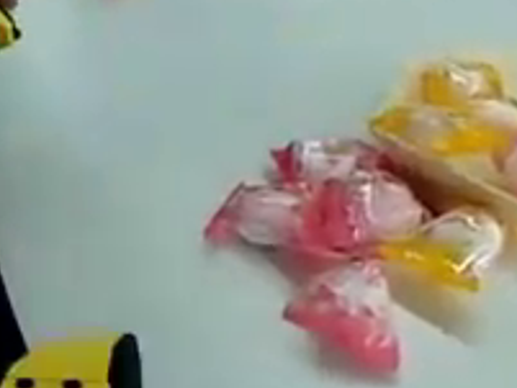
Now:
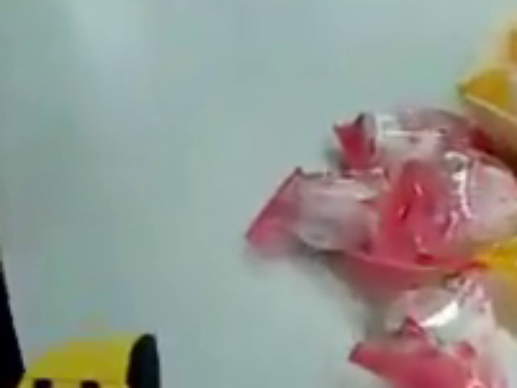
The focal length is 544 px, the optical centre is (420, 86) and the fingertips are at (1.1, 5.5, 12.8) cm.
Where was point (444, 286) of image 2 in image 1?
[351, 267]
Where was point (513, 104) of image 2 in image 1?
[410, 135]
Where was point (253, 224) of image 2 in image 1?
[208, 225]
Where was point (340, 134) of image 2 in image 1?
[276, 157]
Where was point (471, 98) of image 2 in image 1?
[378, 131]
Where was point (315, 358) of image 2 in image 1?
[255, 322]
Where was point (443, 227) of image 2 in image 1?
[353, 227]
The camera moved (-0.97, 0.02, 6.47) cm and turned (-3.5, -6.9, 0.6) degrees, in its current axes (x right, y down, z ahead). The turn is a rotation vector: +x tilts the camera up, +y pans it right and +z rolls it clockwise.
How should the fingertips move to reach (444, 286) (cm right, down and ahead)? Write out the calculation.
Match in image 1: (351, 267)
Lens distortion: small
Corrected for the turn = (351, 267) rotated by (3.5, 6.9, -0.6) degrees = (419, 230)
Shift in y = 230 - 286 = -56 px
Pixels from centre = 230 - 86 = 144 px
Depth = (focal length * move down - pixels from centre * move ahead) / shift = (544 * 0.02 - 144 * 6.47) / (-56) = (10.88 - 931.68) / (-56) = -920.8 / (-56) = 16.4 cm
Right of the camera: about 0.8 cm
Down from the camera: about 6.3 cm
Offset = (right, down, depth) - fingertips = (0.8, 6.3, 16.4) - (1.1, 5.5, 12.8) = (-0.3, 0.8, 3.6) cm
Between the fingers? no
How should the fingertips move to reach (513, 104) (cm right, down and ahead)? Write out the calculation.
Match in image 1: (410, 135)
Lens distortion: small
Corrected for the turn = (410, 135) rotated by (3.5, 6.9, -0.6) degrees = (476, 102)
Shift in x = 476 - 513 = -37 px
Pixels from centre = 476 - 420 = 56 px
Depth = (focal length * move right - pixels from centre * move ahead) / shift = (544 * (-0.97) - 56 * 6.47) / (-37) = (-527.68 - 362.32) / (-37) = -890 / (-37) = 24.1 cm
Right of the camera = (x - centre x) * depth / focal length = (513 - 420) * 24.1 / 544 = 4.1 cm
Down from the camera = (y - centre y) * depth / focal length = (104 - 86) * 24.1 / 544 = 0.8 cm
Offset = (right, down, depth) - fingertips = (4.1, 0.8, 24.1) - (1.1, 5.5, 12.8) = (3.0, -4.7, 11.3) cm
Between the fingers? no
